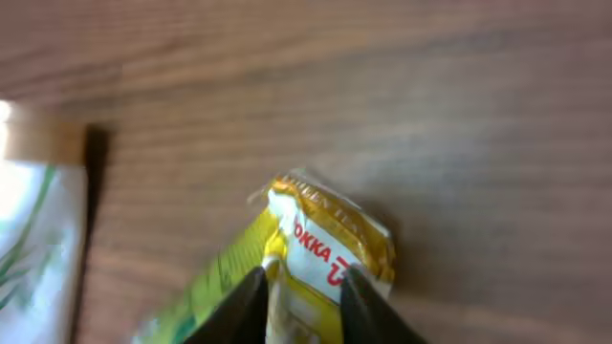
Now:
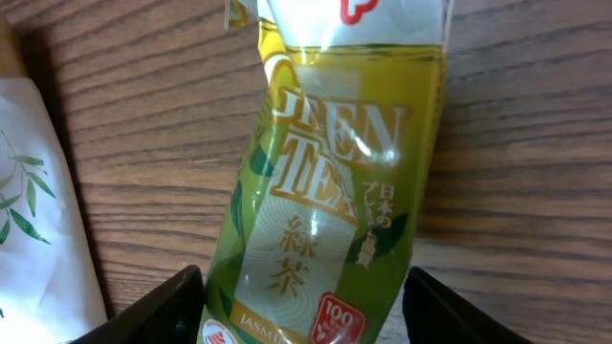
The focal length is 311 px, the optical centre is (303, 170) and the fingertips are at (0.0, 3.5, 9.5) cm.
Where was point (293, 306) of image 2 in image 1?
out of view
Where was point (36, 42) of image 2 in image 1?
[101, 141]
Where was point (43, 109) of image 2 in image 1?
[85, 195]
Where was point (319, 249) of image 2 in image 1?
out of view
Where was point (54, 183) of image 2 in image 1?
[65, 260]
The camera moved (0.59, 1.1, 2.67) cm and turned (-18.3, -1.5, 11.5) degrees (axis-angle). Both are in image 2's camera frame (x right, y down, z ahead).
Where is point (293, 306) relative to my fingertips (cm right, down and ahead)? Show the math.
Match in image 1: out of view, so can't triangulate
Estimated depth ≈ 7.7 cm
Right of the camera = (x - centre x) · depth / focal length = (293 - 303) · 7.7 / 311 = -0.2 cm
Down from the camera = (y - centre y) · depth / focal length = (306 - 170) · 7.7 / 311 = 3.4 cm
Offset = (right, down, depth) - fingertips = (-0.2, 3.4, 7.7) - (0.0, 3.5, 9.5) = (-0.2, -0.1, -1.8) cm
Between the fingers? yes
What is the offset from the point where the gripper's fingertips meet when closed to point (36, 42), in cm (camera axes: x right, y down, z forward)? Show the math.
Match in image 1: (101, 141)
Lens distortion: small
With the camera's turn undone = (101, 141) rotated by (18.3, 1.5, -11.5) degrees = (88, 80)
Disparity in x = 88 - 36 = 52 px
Pixels from centre = 88 - 303 = -215 px
Depth = (focal length · move right - pixels from centre · move ahead) / disparity = (311 · 0.59 - (-215) · 2.67) / 52 = (183.49 - (-574.05)) / 52 = 757.54 / 52 = 14.6 cm
Right of the camera ≈ -12.7 cm
Down from the camera ≈ -6.1 cm
Offset = (right, down, depth) - fingertips = (-12.7, -6.1, 14.6) - (0.0, 3.5, 9.5) = (-12.7, -9.6, 5.1) cm
Between the fingers? no
